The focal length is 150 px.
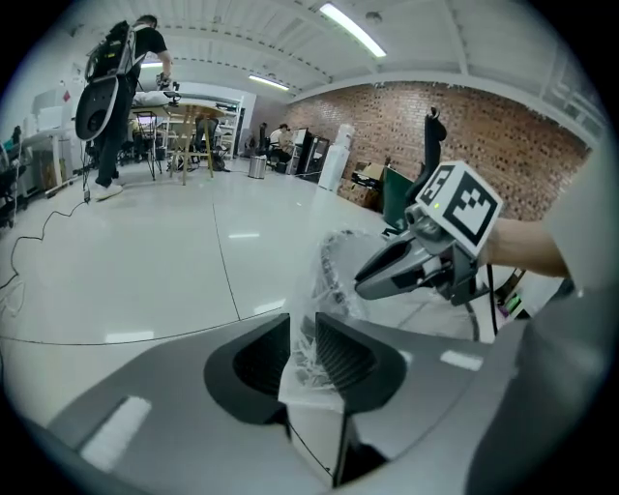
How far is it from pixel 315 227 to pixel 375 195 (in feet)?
5.743

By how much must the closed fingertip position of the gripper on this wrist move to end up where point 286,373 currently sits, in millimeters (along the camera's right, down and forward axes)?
(-45, 202, 125)

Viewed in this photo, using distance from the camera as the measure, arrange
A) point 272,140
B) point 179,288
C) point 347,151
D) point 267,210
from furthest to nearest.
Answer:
point 272,140, point 347,151, point 267,210, point 179,288

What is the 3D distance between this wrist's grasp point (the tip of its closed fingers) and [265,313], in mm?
287

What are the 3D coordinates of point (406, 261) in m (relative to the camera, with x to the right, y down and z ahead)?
(0.110, 0.017, 0.139)

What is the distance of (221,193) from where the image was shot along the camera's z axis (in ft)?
3.413

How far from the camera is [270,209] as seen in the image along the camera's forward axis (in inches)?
38.59

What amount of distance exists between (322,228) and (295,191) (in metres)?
0.993

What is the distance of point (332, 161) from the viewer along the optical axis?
246.6 centimetres

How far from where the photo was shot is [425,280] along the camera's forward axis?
12.8 centimetres

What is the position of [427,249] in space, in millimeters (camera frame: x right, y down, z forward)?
(126, 4, 124)

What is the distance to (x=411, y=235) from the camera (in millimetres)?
165

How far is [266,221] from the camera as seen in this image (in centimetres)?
79.8

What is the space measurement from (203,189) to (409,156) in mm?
2714

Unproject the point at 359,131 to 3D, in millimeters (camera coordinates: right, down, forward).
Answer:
(1051, -2243, 2320)

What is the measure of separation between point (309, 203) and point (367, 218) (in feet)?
2.354

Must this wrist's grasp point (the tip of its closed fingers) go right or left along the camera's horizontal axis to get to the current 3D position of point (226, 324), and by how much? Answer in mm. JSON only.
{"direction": "left", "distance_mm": 191}

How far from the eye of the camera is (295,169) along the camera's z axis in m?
3.447

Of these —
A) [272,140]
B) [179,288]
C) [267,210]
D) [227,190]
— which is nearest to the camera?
[179,288]

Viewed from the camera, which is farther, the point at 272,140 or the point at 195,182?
the point at 272,140

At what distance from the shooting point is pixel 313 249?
2.233 feet

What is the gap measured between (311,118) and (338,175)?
2295mm

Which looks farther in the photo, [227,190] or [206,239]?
[227,190]

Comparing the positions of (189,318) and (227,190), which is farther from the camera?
(227,190)

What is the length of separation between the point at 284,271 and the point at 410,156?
2.556 meters

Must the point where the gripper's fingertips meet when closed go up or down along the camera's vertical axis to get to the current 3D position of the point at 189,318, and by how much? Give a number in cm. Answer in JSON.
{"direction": "down", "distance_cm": 11.7}

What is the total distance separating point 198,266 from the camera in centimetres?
40.5
